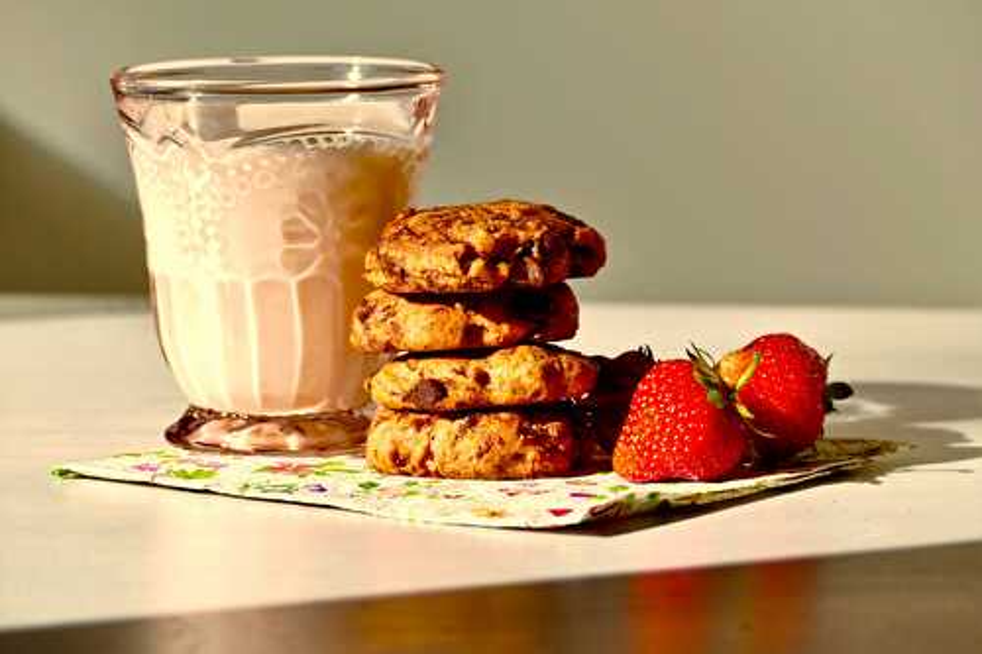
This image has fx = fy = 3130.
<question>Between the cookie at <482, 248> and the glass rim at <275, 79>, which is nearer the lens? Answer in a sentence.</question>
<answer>In the comparison between the glass rim at <275, 79> and the cookie at <482, 248>, the closer to the camera is the cookie.</answer>
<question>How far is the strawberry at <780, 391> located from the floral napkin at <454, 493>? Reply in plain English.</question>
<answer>Straight-line distance, the strawberry at <780, 391> to the floral napkin at <454, 493>: 90 millimetres.</answer>
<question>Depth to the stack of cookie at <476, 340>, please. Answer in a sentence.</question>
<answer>Along the camera's viewing axis, the stack of cookie at <476, 340> is 783 millimetres out.</answer>
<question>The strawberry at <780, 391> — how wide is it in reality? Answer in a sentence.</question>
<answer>The breadth of the strawberry at <780, 391> is about 30 millimetres.</answer>
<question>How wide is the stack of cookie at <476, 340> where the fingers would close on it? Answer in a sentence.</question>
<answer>The stack of cookie at <476, 340> measures 62 millimetres across.</answer>
